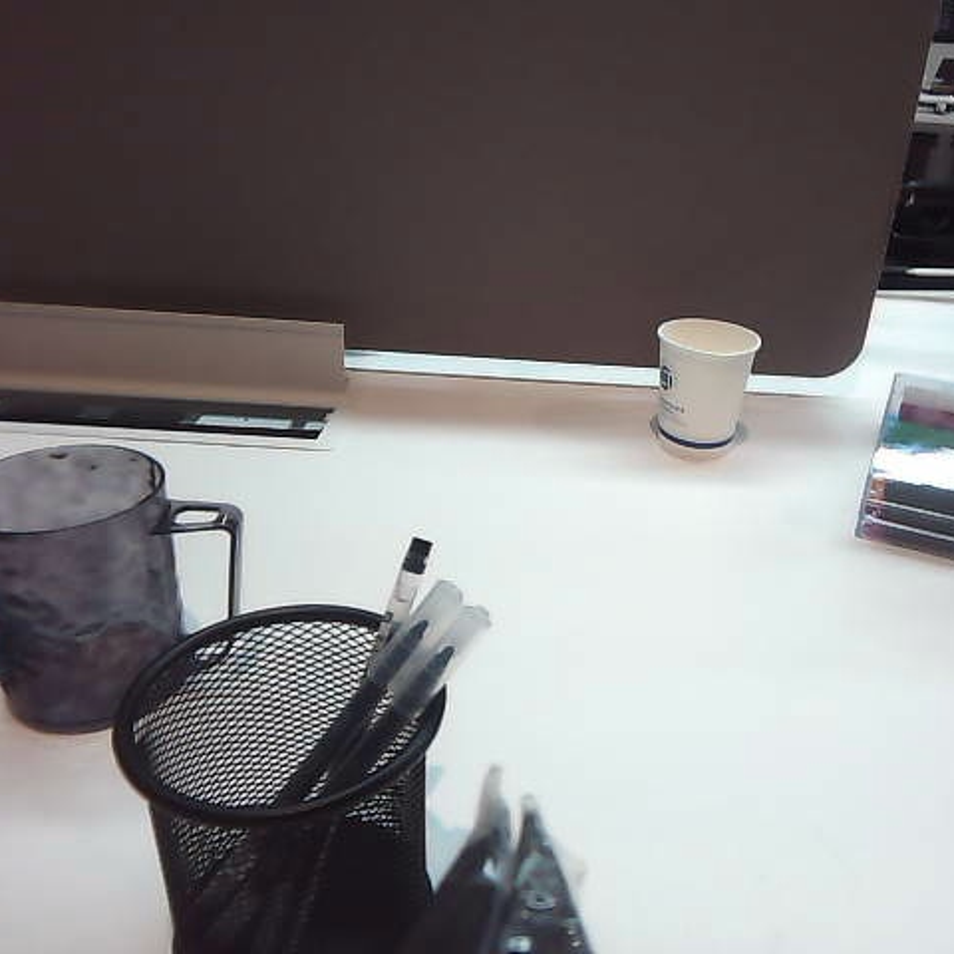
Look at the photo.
[INFO] the paper cup near (706,352) ↔ the pen container near (281,859) distance (cm): 43.8
[INFO] depth reading for the pen container near (281,859) (cm): 24.0
[INFO] the paper cup maximum length (cm): 9.6
[INFO] lens-to-mug near (100,555) distance (cm): 34.6
[INFO] the paper cup physical width (cm): 5.8
